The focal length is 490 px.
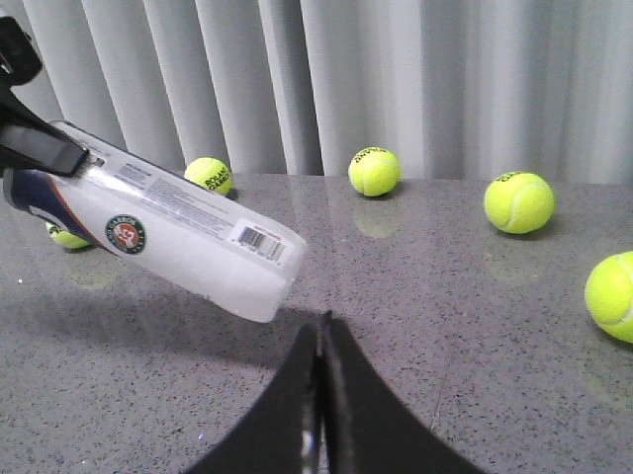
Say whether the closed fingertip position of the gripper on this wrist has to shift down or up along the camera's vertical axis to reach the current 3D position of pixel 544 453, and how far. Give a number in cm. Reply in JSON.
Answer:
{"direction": "down", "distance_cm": 10.5}

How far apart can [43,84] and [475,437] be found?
39.69 inches

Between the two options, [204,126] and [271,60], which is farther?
[204,126]

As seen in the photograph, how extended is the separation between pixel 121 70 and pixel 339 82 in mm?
415

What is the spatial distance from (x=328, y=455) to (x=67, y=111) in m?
1.031

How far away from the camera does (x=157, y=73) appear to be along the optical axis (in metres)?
0.870

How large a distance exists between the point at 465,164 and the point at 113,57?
62.5 centimetres

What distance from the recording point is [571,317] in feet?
1.306

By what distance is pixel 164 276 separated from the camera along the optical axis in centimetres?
34.0

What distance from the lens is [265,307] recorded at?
1.076 ft

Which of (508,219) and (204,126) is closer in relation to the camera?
(508,219)

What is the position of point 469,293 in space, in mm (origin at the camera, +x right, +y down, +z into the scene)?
(142, 62, 444)

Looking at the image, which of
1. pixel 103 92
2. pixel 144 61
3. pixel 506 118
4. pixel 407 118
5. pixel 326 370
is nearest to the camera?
pixel 326 370

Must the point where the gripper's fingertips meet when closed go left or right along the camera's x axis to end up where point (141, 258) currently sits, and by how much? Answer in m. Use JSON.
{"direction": "left", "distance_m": 0.120}

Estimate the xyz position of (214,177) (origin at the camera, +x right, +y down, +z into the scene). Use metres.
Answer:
(-0.142, -0.069, 0.695)

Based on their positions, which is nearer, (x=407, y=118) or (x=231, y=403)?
(x=231, y=403)

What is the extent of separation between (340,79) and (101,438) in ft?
1.805

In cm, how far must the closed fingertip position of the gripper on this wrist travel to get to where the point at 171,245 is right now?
23.1

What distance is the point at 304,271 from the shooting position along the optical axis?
0.519 metres

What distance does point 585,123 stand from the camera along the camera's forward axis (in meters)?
0.621

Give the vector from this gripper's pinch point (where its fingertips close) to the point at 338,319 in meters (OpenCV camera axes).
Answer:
(0.020, 0.051, 0.316)

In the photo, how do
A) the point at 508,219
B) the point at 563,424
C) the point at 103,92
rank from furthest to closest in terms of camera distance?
the point at 103,92
the point at 508,219
the point at 563,424

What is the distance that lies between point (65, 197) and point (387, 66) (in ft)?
1.604

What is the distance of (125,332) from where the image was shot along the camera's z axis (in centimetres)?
46.5

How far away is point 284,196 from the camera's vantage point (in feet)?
2.352

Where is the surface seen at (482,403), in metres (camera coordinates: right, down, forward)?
(0.115, 0.121, 0.333)

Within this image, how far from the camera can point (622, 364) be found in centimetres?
34.7
